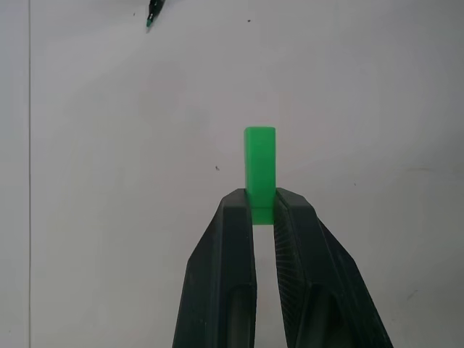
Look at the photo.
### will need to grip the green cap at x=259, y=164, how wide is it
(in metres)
0.010 metres

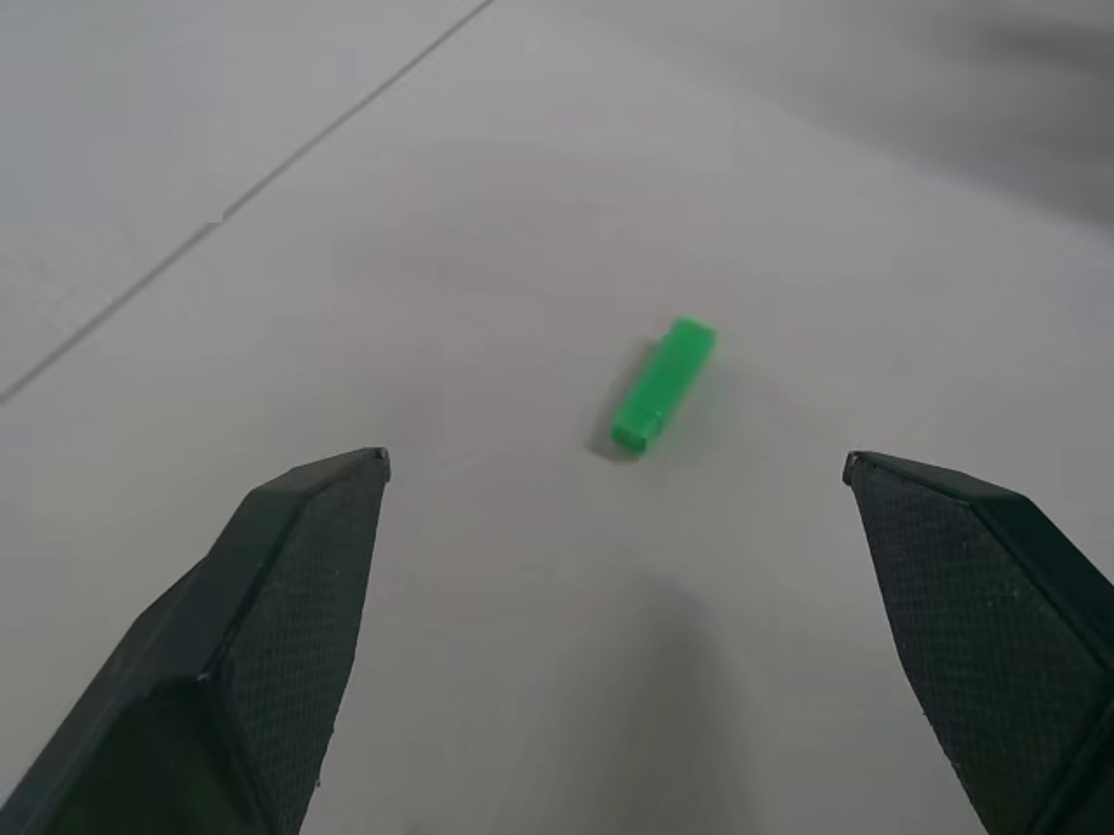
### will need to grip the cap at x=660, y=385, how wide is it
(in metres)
0.012 metres

